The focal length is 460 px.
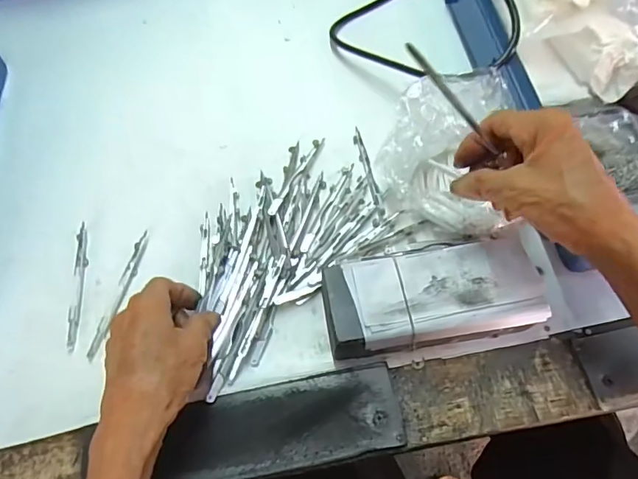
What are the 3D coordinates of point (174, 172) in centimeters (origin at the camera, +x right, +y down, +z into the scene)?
(-13.6, -6.3, 43.2)

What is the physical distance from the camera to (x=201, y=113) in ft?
1.560

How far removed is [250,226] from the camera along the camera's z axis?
1.256 ft

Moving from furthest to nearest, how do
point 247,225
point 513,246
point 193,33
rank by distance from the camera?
point 193,33 > point 247,225 > point 513,246

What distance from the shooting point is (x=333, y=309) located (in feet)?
1.051

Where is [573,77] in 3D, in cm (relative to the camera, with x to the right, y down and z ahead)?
(24.5, -15.5, 44.1)

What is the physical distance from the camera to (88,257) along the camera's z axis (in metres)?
0.390

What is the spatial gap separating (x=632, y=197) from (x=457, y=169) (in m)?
0.176

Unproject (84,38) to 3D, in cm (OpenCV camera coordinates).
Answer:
(-27.4, -23.4, 53.5)

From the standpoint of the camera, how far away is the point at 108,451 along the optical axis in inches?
9.33

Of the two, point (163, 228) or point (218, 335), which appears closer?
point (218, 335)

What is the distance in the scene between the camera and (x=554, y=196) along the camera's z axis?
254mm

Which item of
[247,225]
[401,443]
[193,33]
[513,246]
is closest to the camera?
[401,443]

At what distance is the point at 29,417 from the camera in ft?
1.071

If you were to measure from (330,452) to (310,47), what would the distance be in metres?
0.424

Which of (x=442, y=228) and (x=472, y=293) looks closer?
(x=472, y=293)

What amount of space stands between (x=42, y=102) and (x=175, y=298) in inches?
11.32

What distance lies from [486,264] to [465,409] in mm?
105

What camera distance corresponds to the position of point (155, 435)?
9.75 inches

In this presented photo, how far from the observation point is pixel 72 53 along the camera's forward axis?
20.32 inches

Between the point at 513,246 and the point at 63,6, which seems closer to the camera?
the point at 513,246

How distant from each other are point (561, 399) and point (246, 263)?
0.254 meters

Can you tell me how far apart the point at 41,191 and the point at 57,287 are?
0.101 metres
